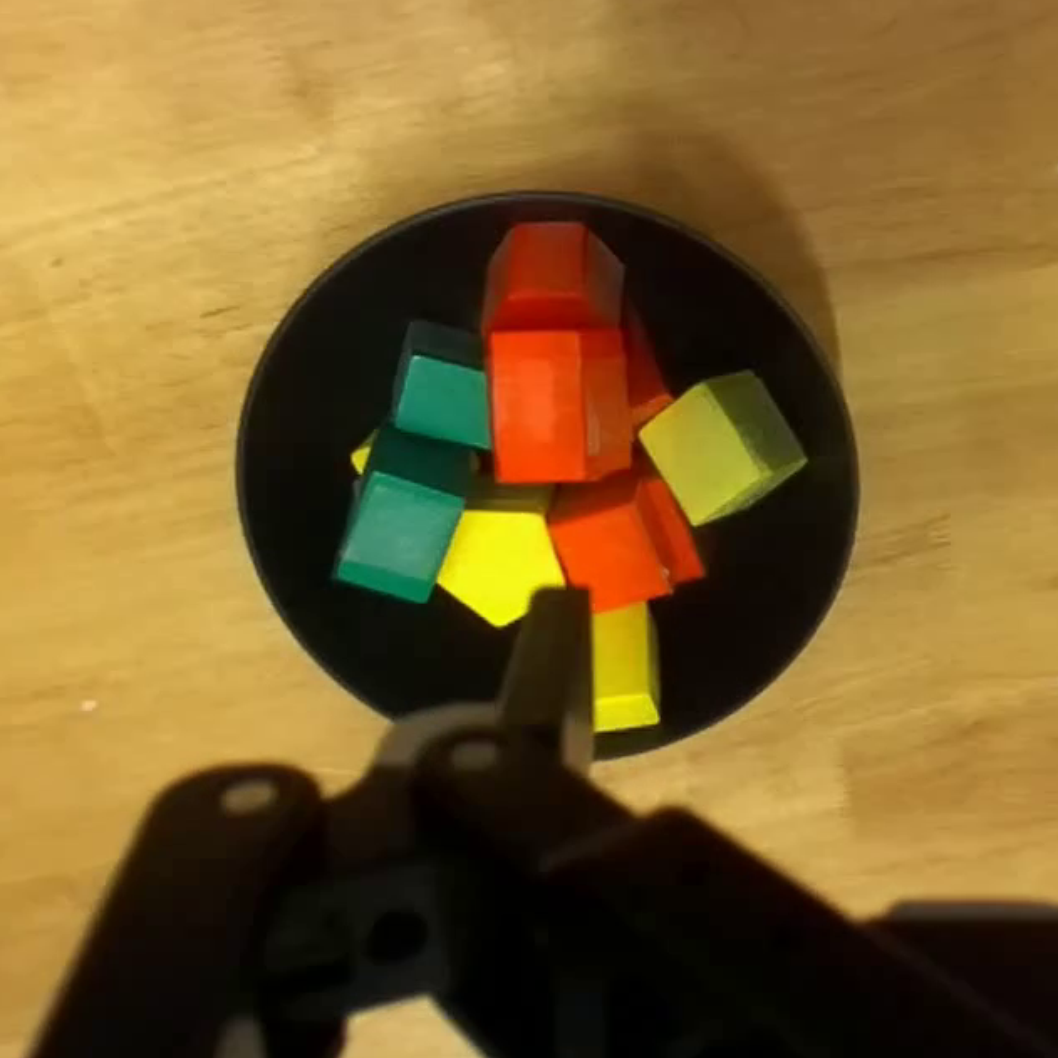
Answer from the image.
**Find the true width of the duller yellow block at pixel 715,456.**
4.0 centimeters

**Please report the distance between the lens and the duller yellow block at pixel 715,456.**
35.7 centimeters

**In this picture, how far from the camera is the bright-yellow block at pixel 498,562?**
36.6 centimeters

